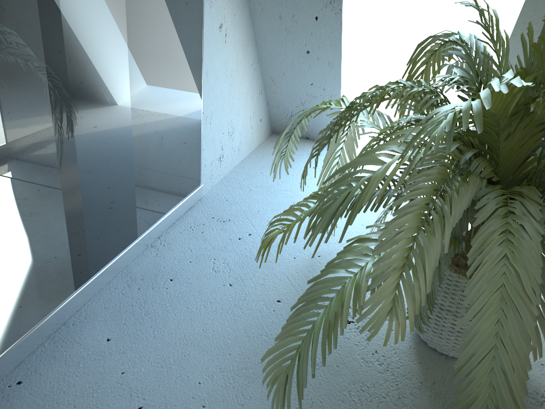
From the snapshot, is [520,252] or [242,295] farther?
[242,295]

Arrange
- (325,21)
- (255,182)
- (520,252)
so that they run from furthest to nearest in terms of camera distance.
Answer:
1. (255,182)
2. (325,21)
3. (520,252)

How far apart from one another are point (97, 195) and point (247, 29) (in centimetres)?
119

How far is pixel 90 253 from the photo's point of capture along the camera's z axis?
4.36 ft

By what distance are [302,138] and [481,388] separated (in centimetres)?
214

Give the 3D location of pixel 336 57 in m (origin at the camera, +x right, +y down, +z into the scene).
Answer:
(0.30, -0.68, 2.20)

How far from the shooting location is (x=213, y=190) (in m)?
2.09

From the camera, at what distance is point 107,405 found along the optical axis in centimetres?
105

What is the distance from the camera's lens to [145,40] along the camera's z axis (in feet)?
4.49

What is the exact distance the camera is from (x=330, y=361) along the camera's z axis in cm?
123

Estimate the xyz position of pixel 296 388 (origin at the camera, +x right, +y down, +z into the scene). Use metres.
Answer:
(0.06, 0.44, 1.14)

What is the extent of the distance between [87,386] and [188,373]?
9.1 inches

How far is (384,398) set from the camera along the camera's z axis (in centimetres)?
113

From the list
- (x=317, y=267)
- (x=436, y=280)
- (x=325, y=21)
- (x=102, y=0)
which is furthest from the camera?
(x=325, y=21)

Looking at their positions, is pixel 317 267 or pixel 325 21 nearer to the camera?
pixel 317 267

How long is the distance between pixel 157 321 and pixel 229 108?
1117 millimetres

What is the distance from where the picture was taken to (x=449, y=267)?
121cm

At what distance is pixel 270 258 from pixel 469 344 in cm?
88

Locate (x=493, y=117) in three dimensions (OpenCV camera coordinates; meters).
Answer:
(0.44, -0.17, 0.94)

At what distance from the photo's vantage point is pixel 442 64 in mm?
1337

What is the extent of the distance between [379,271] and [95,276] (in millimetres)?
885

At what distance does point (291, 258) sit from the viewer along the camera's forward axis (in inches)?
64.9

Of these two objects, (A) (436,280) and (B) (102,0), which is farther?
(B) (102,0)
